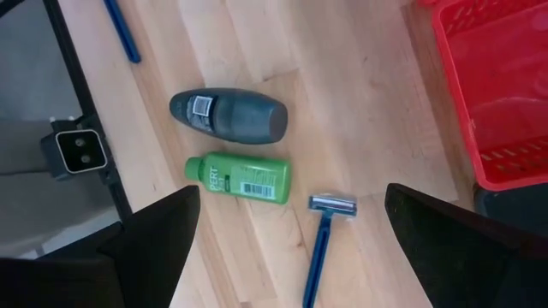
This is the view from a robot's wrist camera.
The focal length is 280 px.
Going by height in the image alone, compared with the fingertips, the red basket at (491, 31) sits higher.
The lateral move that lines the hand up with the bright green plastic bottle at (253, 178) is 3 centimetres to the left.
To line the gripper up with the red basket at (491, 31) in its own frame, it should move 14 centimetres to the right and 7 centimetres up.
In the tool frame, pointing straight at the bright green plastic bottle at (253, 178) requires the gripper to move down.
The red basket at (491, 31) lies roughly 20 centimetres from the fingertips.
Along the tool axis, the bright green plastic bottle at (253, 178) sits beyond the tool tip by 12 centimetres.
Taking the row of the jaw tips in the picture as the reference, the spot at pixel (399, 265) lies below it.
